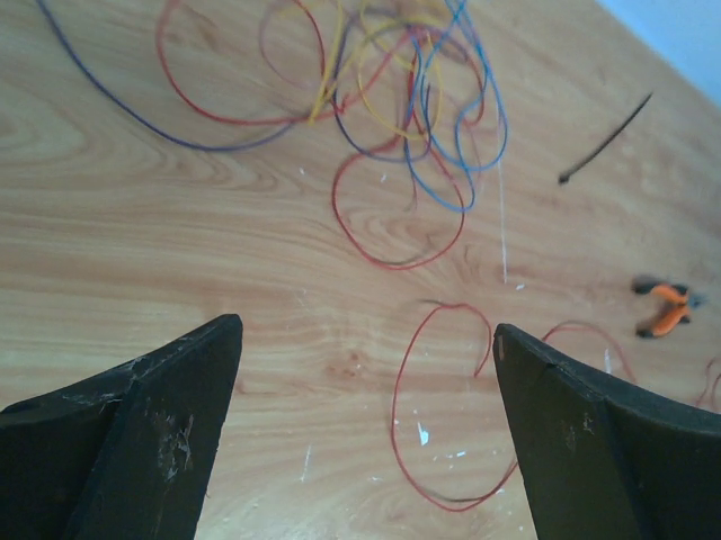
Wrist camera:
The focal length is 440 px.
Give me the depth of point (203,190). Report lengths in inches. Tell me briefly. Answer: In this image, the depth of point (203,190) is roughly 9.9 inches.
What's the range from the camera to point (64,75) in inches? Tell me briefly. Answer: Along the camera's viewing axis, point (64,75) is 8.6 inches out.
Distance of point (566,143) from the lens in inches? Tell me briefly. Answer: Point (566,143) is at a depth of 17.6 inches.
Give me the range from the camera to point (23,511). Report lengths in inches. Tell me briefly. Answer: In this image, the depth of point (23,511) is roughly 2.4 inches.
